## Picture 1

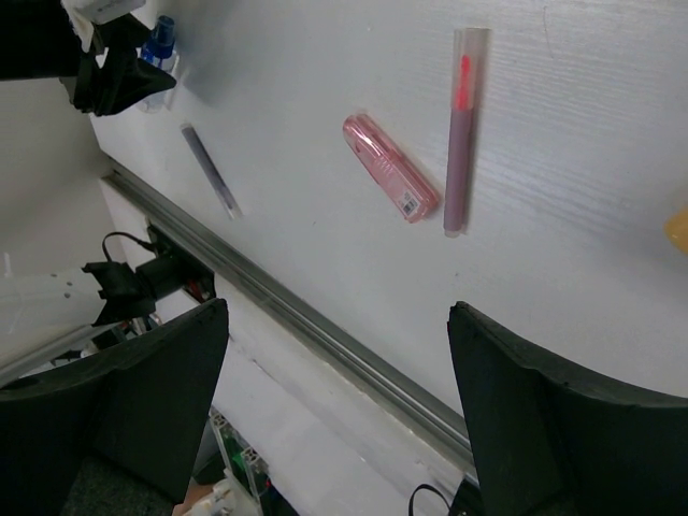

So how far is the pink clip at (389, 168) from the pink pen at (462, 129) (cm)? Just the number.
6.0
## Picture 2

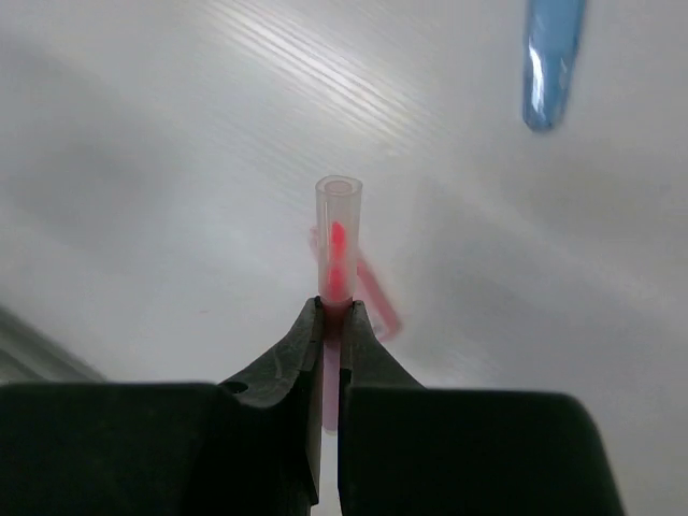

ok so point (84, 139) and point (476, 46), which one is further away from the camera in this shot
point (84, 139)
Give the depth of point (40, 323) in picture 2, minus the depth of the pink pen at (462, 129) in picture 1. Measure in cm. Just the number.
11.6
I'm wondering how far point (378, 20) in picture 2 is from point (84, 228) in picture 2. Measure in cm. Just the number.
25.5
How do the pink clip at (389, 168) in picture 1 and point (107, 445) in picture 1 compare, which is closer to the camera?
point (107, 445) in picture 1
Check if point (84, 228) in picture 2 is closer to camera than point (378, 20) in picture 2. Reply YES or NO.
NO
